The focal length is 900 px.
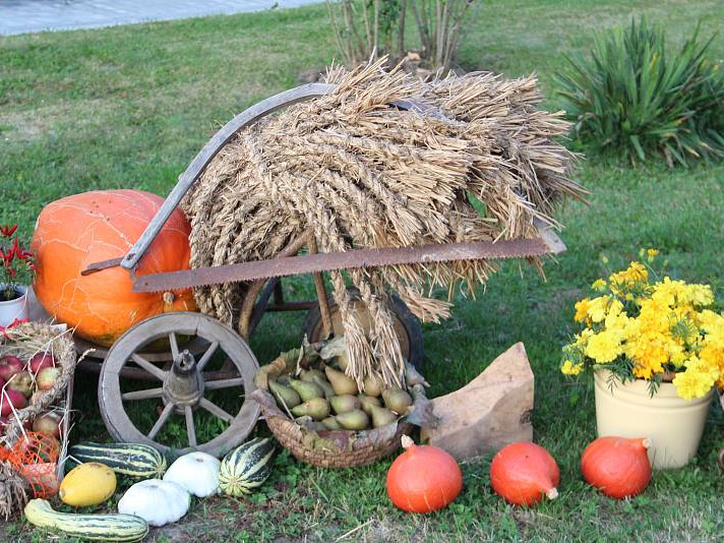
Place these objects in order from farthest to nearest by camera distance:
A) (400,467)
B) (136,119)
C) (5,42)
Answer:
(5,42)
(136,119)
(400,467)

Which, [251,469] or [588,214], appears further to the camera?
[588,214]

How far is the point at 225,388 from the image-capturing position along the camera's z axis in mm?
4145

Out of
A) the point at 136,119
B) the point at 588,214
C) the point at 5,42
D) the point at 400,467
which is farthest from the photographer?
the point at 5,42

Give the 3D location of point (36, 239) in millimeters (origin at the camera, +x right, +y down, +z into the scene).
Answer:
(-1466, -144, 4029)

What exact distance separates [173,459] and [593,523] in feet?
5.33

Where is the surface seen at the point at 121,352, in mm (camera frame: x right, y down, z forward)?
(-988, 332, 3683)

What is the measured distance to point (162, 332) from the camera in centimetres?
372

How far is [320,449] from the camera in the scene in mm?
3366

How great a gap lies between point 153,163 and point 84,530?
4826mm

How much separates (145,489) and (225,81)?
6801mm

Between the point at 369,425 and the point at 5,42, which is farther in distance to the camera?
the point at 5,42

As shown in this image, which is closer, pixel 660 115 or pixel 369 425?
pixel 369 425

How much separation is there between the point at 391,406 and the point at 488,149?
106 cm

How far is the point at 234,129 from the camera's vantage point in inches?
141

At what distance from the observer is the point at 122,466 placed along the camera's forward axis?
11.3 ft

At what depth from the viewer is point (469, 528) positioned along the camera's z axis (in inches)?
126

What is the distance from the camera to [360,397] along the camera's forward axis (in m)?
3.60

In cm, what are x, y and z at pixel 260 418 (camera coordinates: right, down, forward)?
(-43, 62, 377)

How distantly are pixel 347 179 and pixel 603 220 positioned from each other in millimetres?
3393

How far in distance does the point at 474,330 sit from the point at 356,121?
1.76 metres

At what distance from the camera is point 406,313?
4.16 m

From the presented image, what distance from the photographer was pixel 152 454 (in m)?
3.46
